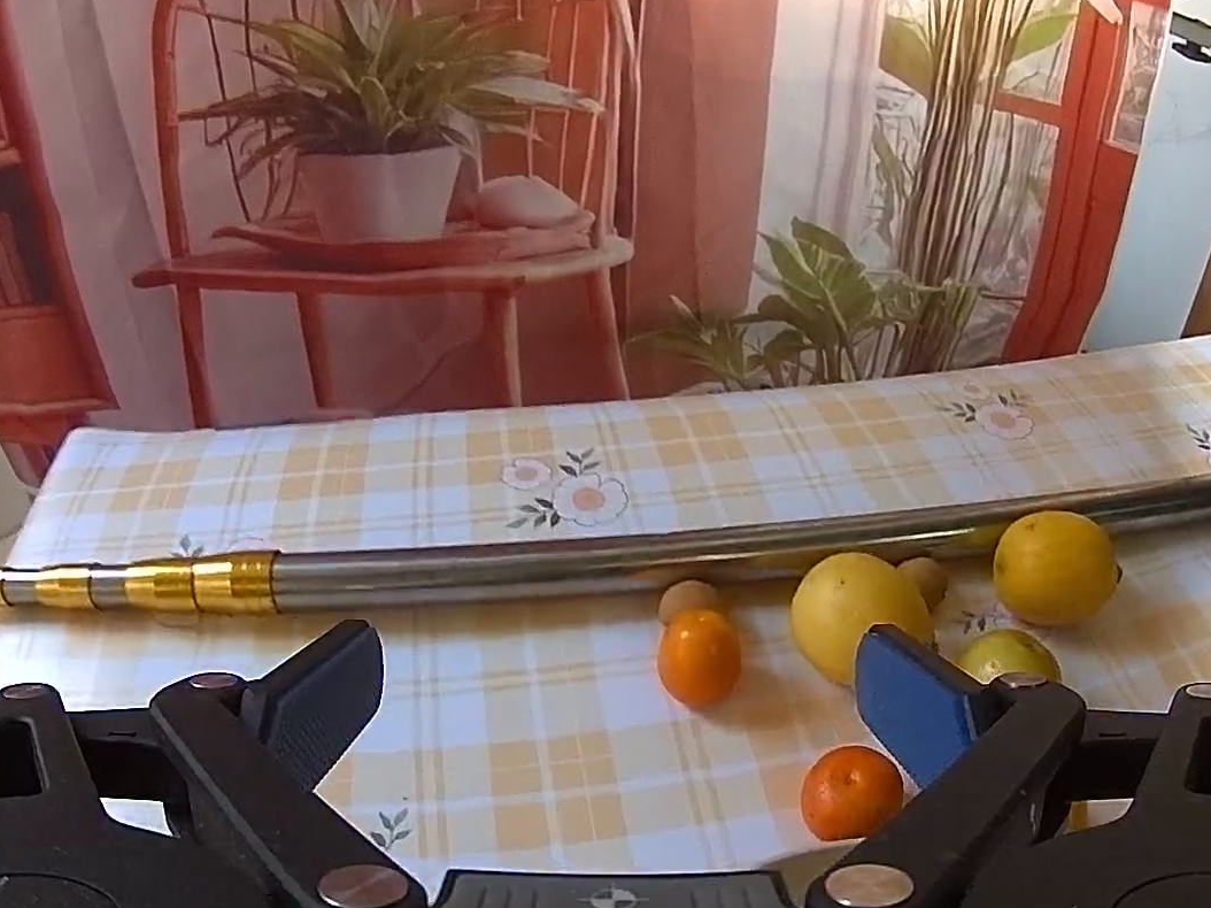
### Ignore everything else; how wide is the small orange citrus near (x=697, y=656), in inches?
Something like 1.4 inches.

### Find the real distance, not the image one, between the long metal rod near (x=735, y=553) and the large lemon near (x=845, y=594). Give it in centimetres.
About 6.5 centimetres apart.

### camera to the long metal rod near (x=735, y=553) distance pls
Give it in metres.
The long metal rod near (x=735, y=553) sits about 0.387 metres away.

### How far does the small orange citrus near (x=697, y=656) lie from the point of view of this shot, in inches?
Somewhere near 13.2 inches.

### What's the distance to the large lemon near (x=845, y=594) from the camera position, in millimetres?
Estimated at 335 millimetres.

